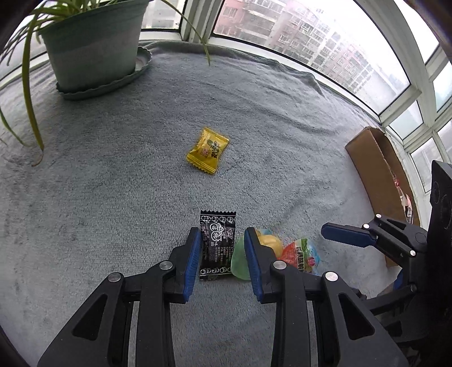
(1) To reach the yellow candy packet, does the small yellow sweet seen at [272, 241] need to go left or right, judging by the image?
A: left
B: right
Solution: A
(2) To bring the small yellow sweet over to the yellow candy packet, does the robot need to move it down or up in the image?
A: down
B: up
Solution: B
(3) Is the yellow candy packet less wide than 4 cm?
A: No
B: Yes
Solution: B
